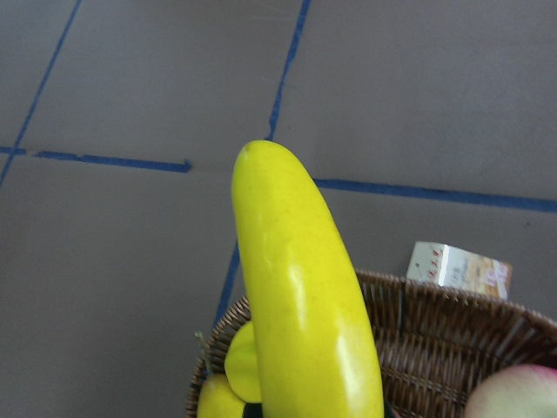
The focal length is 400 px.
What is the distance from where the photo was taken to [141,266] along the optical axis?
43.5 cm

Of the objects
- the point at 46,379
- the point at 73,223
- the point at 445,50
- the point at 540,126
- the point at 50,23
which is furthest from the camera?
the point at 50,23

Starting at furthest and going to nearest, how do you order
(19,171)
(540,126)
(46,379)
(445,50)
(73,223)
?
1. (19,171)
2. (73,223)
3. (46,379)
4. (445,50)
5. (540,126)

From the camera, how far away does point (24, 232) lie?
1.693ft

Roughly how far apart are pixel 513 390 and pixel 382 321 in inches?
4.10

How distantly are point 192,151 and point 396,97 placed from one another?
22.9 centimetres

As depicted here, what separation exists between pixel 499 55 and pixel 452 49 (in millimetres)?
42

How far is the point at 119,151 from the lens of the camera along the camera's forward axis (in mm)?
503

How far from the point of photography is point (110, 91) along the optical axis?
54.8 centimetres

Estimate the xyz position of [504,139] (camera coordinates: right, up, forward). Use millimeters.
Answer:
(193, 58, 346)

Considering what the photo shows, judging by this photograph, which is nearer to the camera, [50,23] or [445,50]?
[445,50]

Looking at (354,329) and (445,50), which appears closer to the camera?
(354,329)

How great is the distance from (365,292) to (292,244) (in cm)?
19.6

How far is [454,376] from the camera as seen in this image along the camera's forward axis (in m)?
0.29

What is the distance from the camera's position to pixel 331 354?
11.3 centimetres

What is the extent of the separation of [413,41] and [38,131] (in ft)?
1.68

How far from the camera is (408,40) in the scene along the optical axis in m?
0.41

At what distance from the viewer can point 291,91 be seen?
44.1 cm

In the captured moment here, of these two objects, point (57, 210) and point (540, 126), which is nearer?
point (540, 126)

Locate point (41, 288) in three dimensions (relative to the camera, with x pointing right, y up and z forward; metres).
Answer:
(-0.282, -0.096, 0.475)

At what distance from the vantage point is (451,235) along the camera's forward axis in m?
0.34

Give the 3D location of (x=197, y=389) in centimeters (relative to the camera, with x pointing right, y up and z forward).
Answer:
(-6.6, -14.7, 32.4)

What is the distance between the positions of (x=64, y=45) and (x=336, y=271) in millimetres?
663
